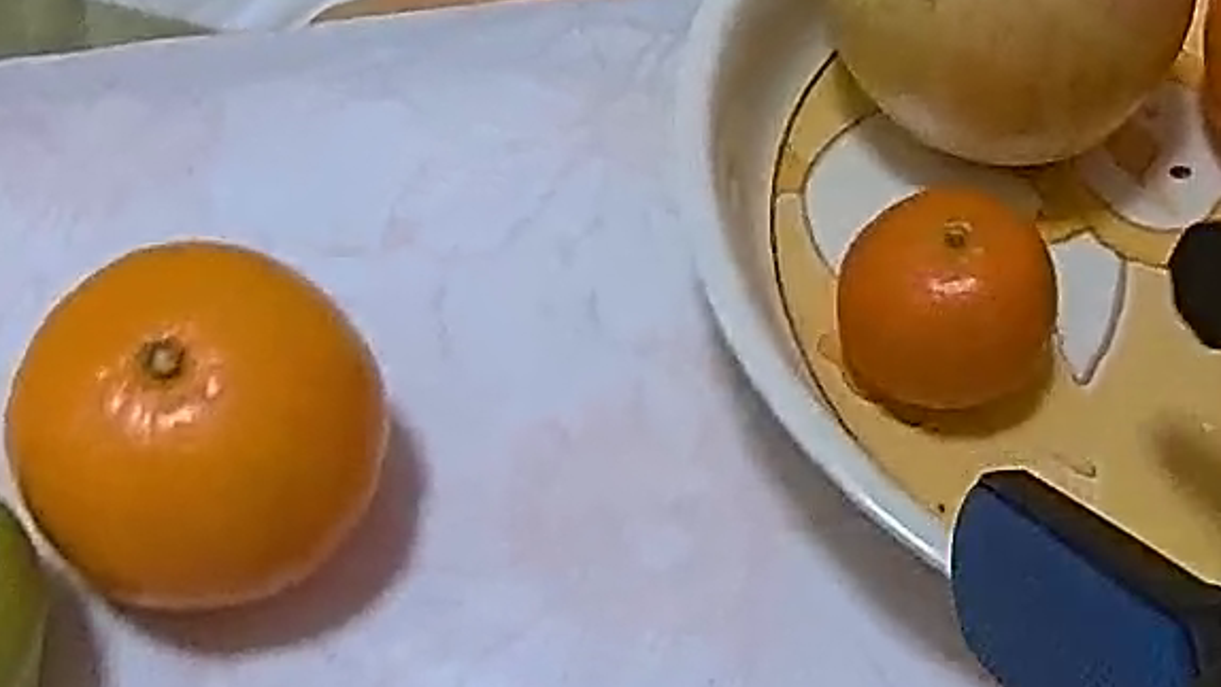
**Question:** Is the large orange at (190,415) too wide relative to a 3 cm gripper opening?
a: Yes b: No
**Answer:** a

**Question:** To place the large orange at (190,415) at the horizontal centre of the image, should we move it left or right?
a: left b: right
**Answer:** b

